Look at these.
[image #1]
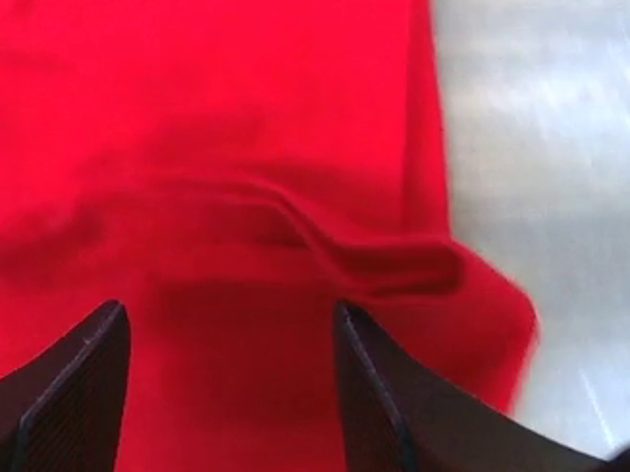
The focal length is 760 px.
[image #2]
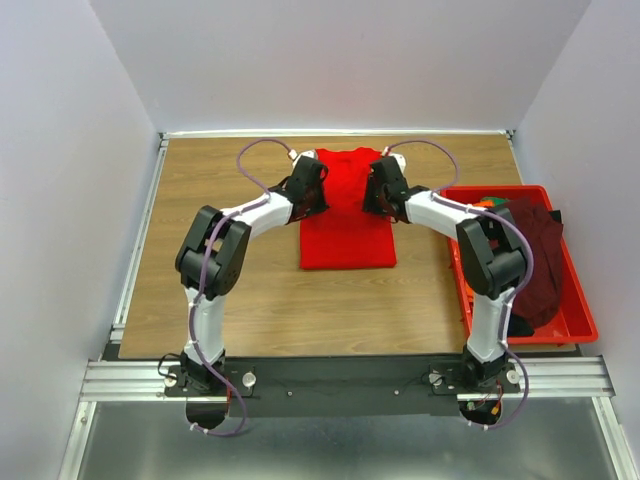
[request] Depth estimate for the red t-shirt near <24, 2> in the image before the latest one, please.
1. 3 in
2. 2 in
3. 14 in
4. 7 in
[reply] 4. 7 in
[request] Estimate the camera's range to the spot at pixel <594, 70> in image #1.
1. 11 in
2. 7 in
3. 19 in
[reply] 2. 7 in
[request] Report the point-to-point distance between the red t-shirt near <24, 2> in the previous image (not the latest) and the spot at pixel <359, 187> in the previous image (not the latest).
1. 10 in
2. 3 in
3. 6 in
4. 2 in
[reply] 2. 3 in
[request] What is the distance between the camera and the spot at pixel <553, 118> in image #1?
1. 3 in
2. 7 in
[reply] 2. 7 in
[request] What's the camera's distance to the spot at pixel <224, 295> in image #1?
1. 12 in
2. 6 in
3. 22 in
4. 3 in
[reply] 2. 6 in
